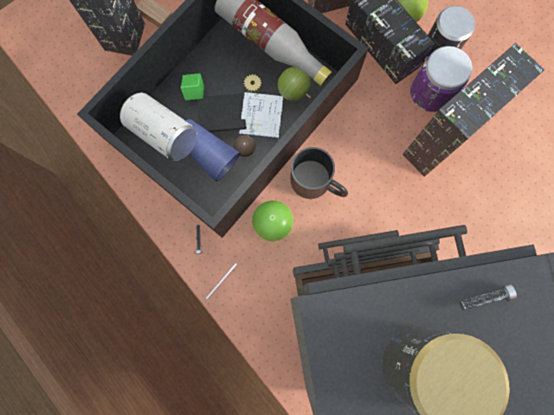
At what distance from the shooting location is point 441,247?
34.70 inches

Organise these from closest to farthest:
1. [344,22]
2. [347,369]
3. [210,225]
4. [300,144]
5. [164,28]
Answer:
[347,369] → [210,225] → [164,28] → [300,144] → [344,22]

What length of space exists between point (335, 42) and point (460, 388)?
2.152 ft

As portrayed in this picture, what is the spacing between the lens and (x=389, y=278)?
49.6 cm

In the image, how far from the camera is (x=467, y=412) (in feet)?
1.174

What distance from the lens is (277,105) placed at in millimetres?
902

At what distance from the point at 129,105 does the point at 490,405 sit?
26.47 inches

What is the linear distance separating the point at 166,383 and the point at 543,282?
87.3cm

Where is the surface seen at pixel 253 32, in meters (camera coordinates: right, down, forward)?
(-0.041, -0.304, 0.848)

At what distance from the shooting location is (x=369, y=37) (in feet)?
3.001

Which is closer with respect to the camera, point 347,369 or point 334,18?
point 347,369

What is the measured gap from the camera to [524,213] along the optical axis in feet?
2.926

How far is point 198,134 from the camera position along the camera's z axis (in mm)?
838

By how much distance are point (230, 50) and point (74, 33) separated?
12.35 inches

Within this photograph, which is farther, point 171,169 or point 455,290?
point 171,169

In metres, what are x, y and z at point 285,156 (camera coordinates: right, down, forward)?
(0.014, -0.090, 0.856)

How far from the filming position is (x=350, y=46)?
83.6 cm
